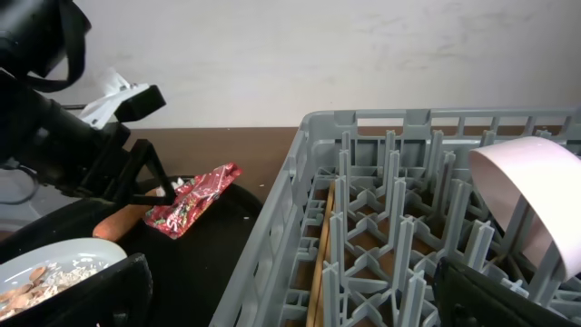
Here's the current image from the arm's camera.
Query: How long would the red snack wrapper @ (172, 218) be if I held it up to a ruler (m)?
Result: 0.118 m
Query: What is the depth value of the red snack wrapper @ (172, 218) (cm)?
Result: 36.8 cm
